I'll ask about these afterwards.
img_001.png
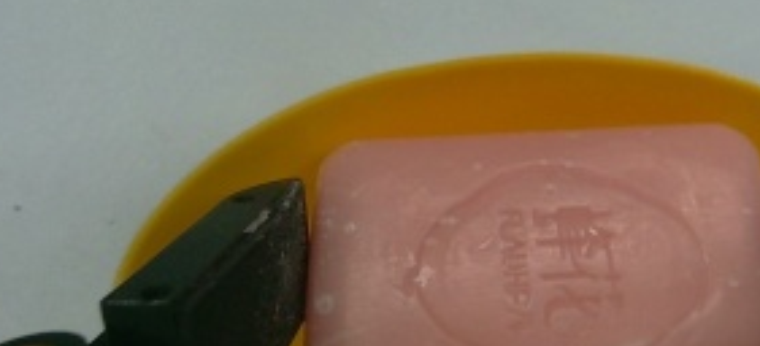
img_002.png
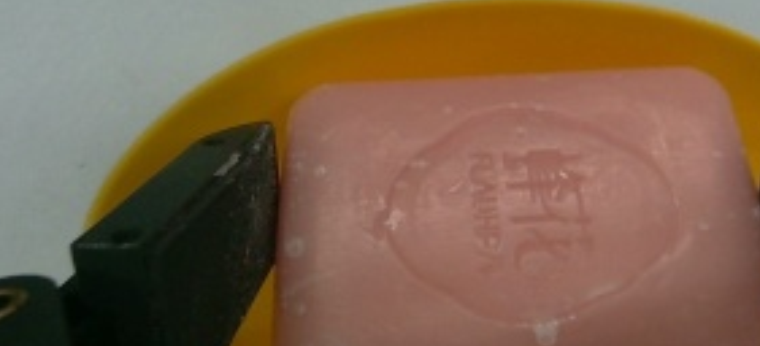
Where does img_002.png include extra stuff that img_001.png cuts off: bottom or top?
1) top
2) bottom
2

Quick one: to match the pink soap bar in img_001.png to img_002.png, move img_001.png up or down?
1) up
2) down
1

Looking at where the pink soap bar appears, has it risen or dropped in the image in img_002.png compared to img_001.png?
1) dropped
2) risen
2

